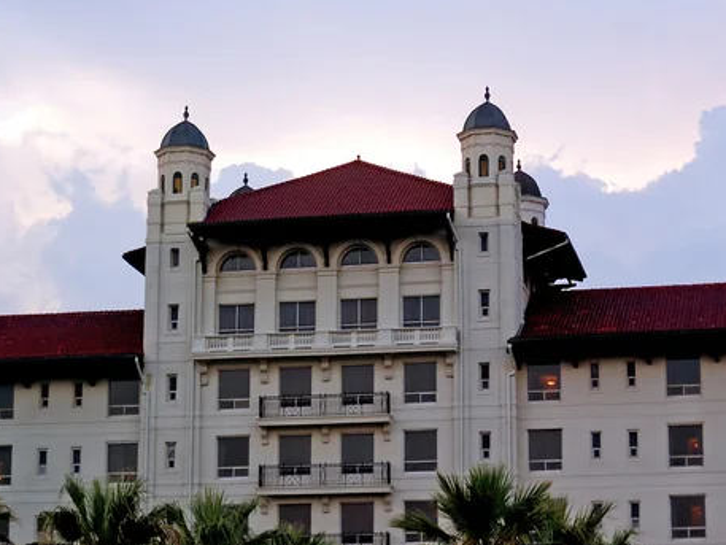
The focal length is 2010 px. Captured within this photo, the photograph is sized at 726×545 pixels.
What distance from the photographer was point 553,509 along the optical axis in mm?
60177

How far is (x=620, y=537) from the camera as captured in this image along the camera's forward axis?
64.6 meters

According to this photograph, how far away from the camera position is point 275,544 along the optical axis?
63.4 m

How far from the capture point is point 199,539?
6051cm

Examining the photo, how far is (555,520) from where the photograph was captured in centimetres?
6011

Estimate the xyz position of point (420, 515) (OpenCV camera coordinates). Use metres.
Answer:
(1.70, 7.25, 59.76)

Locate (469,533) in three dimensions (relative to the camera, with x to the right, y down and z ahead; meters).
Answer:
(3.07, 7.50, 57.73)

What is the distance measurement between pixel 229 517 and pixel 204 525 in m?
1.09

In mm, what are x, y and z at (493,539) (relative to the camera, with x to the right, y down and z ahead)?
(3750, 7682, 57696)

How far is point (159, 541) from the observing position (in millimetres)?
59939

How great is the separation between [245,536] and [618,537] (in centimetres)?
1205

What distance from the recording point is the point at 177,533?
197 feet

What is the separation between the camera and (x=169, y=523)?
6041 cm

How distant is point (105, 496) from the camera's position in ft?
195
